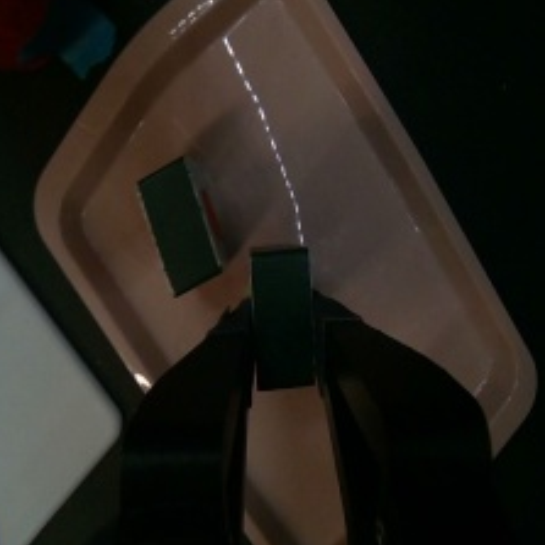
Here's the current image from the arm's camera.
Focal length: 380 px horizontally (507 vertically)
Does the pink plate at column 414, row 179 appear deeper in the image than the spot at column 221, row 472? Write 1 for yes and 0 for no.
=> 1
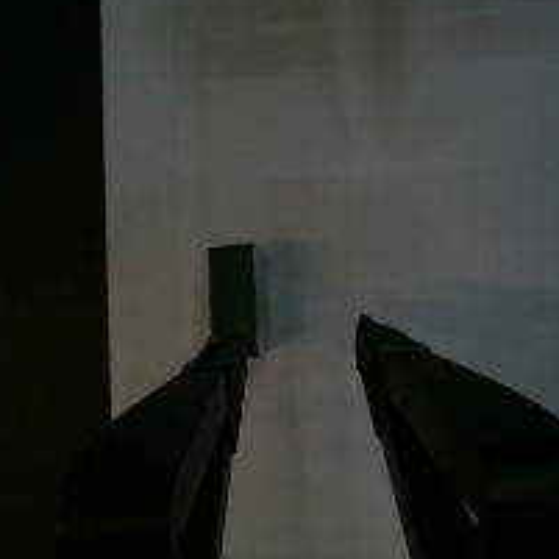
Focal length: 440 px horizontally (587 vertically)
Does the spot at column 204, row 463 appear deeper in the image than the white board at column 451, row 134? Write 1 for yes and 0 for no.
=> 0
